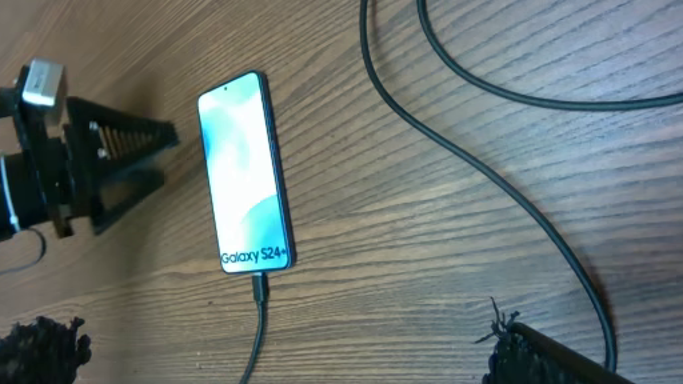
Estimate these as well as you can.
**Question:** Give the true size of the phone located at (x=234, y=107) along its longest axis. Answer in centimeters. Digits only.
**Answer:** 15.8

